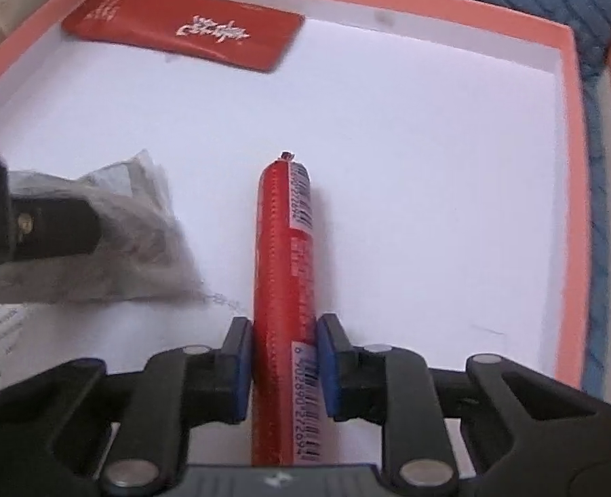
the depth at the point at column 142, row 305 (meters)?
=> The depth is 0.189 meters.
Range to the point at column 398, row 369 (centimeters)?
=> Its depth is about 9.0 centimeters.
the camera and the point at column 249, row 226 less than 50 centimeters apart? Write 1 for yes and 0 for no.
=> 1
